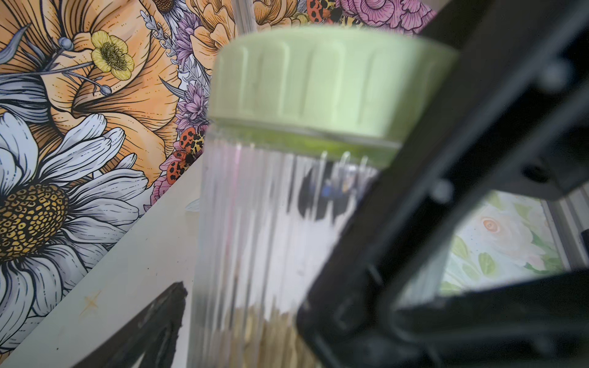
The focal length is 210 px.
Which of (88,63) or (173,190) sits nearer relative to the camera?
(88,63)

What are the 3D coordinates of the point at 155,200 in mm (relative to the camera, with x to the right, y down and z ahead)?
(-297, 46, 464)

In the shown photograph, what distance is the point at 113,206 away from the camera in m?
0.384

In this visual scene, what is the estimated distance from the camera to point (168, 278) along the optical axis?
1.143 feet

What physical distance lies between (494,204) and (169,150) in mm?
666

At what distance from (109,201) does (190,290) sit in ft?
0.707

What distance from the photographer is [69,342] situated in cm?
29.9

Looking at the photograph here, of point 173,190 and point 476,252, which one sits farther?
point 173,190

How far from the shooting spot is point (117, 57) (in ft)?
1.092

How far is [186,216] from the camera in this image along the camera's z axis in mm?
422

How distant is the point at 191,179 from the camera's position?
489 mm

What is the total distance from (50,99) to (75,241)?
21.2cm

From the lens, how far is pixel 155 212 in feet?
1.425

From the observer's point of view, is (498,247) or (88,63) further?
(498,247)

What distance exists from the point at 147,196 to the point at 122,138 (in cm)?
12.7

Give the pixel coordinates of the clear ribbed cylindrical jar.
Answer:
(254,222)

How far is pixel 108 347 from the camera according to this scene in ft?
0.198

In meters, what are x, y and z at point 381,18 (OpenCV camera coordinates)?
(0.198, -0.317, 0.438)
